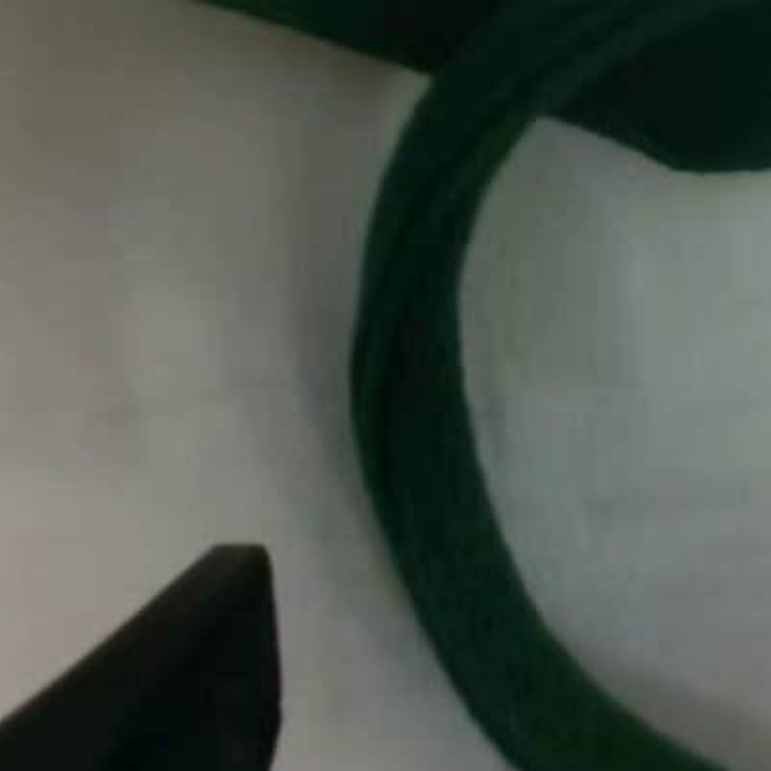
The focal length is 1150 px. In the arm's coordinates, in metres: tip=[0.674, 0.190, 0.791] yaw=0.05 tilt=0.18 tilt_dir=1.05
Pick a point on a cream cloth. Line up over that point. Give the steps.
Cream cloth: at (745, 392)
Going straight down, the gripper lands at: (538, 468)
Offset right in the picture ≈ 0.031 m
Offset up in the picture ≈ 0.011 m
Picture right, in the arm's axes = (cos(yaw), sin(yaw)) = (cos(0.05), sin(0.05)) = (0.999, 0.050)
Picture up, in the arm's axes = (-sin(yaw), cos(yaw)) = (-0.050, 0.999)
Move = offset right · picture right + offset up · picture up = 0.031 · (0.999, 0.050) + 0.011 · (-0.050, 0.999) = (0.030, 0.013) m
Target = tip + move = (0.674, 0.190) + (0.030, 0.013) = (0.704, 0.203) m
Length of the move = √(0.030² + 0.013²) = 0.033 m
Lined up already (within 0.02 m)? 0.033 ≥ 0.02, so no
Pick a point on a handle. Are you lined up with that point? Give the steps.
Handle: at (411, 430)
Going straight down, the gripper lands at: (538, 468)
Offset right in the picture ≈ -0.018 m
Offset up in the picture ≈ 0.008 m
Picture right, in the arm's axes = (cos(yaw), sin(yaw)) = (cos(0.05), sin(0.05)) = (0.999, 0.050)
Picture up, in the arm's axes = (-sin(yaw), cos(yaw)) = (-0.050, 0.999)
Move = offset right · picture right + offset up · picture up = -0.018 · (0.999, 0.050) + 0.008 · (-0.050, 0.999) = (-0.018, 0.007) m
Target = tip + move = (0.674, 0.190) + (-0.018, 0.007) = (0.656, 0.197) m
Length of the move = √((-0.018)² + 0.007²) = 0.019 m
Lined up (within 0.02 m)? 0.019 < 0.02, so yes
